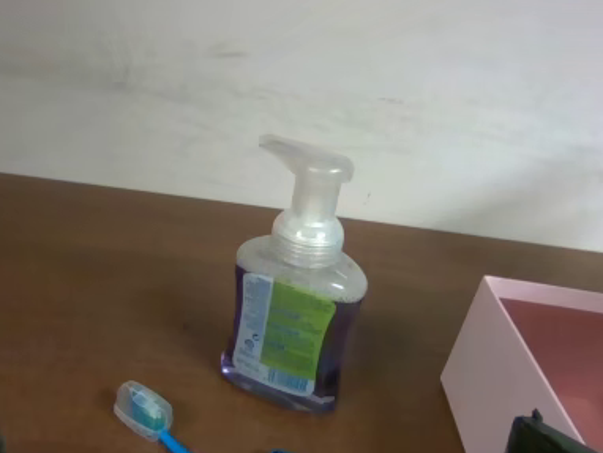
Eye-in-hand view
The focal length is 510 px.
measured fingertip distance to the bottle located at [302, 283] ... 20 centimetres
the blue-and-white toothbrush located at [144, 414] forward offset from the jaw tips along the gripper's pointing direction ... 16 centimetres
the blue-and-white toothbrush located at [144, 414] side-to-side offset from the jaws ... Left by 7 centimetres
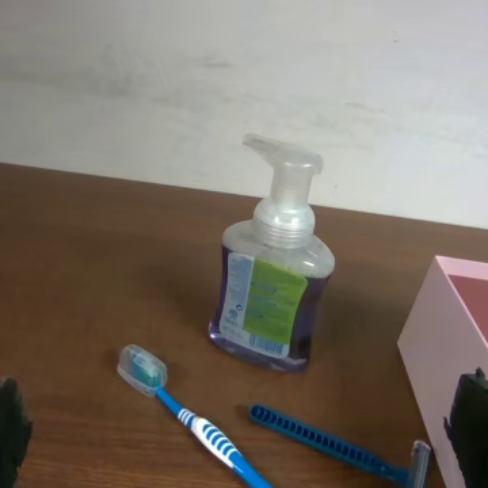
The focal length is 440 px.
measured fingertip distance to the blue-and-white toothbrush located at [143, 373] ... 22 centimetres
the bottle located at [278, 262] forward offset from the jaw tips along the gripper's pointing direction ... 19 centimetres
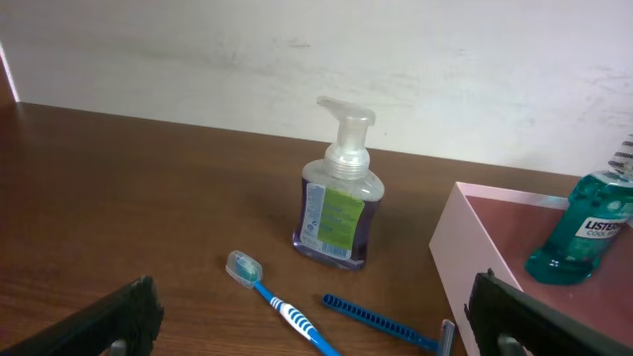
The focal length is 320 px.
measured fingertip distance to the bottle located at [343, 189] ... 20 centimetres
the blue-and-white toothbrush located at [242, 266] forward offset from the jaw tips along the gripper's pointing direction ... 16 centimetres
